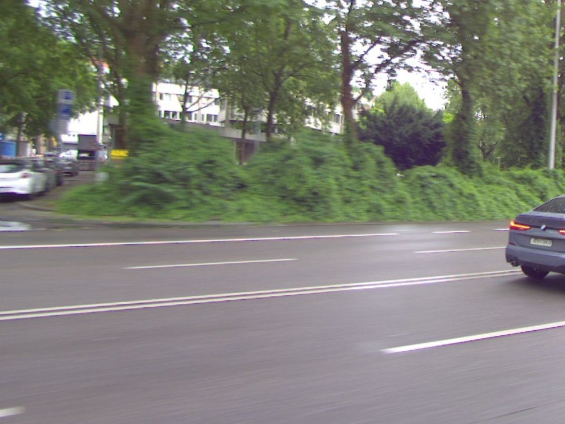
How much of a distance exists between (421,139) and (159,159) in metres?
30.1

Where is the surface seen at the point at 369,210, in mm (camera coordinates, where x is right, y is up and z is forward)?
(3362, 52, 21578)

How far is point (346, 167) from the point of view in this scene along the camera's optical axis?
22.0 meters

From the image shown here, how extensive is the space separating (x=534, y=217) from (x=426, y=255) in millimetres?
3920

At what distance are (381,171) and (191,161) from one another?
7789mm

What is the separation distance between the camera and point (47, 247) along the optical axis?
11604 millimetres

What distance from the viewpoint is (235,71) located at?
183 ft

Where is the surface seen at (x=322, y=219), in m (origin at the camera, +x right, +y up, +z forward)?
(1.40, -0.24, 19.57)

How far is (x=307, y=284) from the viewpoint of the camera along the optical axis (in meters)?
7.96

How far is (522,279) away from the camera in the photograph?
8112 mm

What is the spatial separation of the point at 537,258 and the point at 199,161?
48.2 ft

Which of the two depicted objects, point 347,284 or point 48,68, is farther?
point 48,68

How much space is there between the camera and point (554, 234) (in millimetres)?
6830

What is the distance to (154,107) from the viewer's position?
68.4ft

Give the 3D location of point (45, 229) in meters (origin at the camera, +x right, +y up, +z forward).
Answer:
(-5.68, -0.38, 14.75)

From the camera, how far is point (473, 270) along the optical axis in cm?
900

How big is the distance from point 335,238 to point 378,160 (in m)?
10.4

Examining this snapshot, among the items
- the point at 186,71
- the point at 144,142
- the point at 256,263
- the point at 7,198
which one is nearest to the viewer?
the point at 256,263

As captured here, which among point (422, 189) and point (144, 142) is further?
point (422, 189)

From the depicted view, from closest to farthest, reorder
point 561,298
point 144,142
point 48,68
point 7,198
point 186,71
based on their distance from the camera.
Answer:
point 561,298, point 144,142, point 7,198, point 186,71, point 48,68

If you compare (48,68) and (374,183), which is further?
(48,68)

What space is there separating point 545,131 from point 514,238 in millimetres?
30846

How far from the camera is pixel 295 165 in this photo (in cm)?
2050
